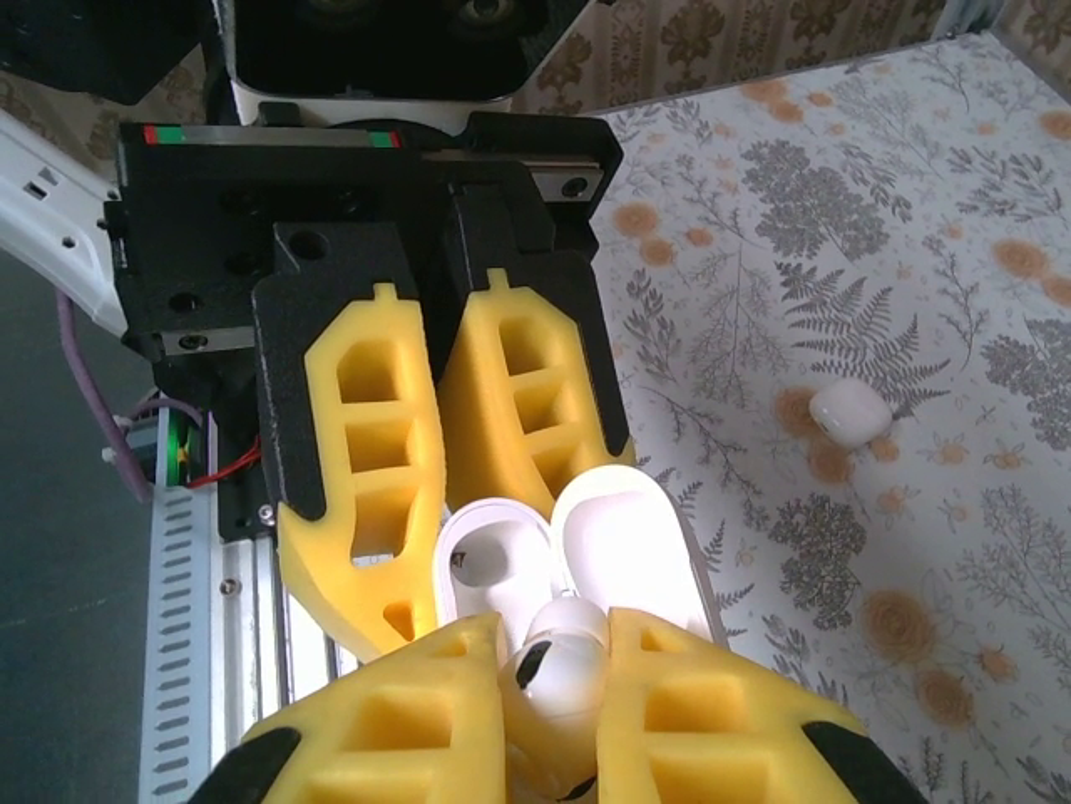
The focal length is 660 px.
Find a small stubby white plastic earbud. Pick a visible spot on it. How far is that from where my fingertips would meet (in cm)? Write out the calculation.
Where the fingertips would meet: at (548, 650), depth: about 9.3 cm
Small stubby white plastic earbud: at (854, 414), depth: about 43.0 cm
Forward = object depth - fingertip depth = 43.0 - 9.3 = 33.7 cm
Right of the fingertips: about 20.6 cm
Down from the fingertips: about -2.7 cm
Distance = sqrt(forward^2 + right^2 + down^2) = sqrt(33.7^2 + 20.6^2 + (-2.7)^2) = 39.6 cm
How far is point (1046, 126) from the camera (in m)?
0.59
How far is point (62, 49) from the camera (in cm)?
17.9
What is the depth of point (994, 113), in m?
0.60
